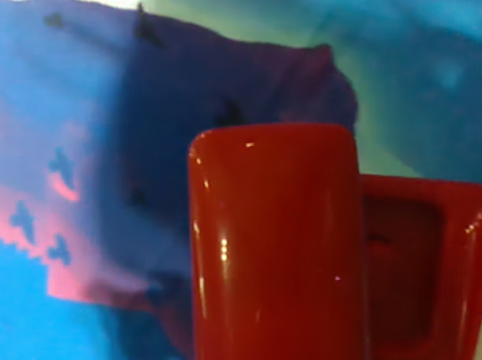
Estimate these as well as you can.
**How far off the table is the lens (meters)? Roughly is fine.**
0.30 metres

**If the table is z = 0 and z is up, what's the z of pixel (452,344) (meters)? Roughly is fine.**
0.05 metres

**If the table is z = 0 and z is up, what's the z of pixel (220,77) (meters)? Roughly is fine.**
0.00 metres

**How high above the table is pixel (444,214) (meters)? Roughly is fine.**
0.05 metres

